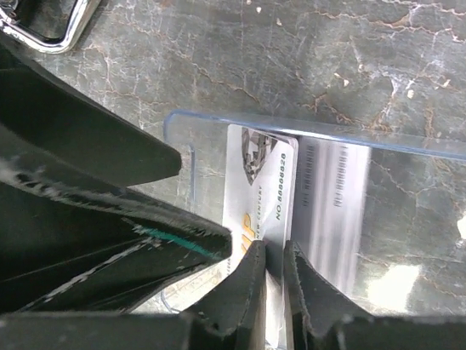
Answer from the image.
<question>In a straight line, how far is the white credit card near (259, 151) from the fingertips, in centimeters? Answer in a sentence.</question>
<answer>The separation between the fingertips and the white credit card near (259, 151) measures 3.9 centimeters.</answer>
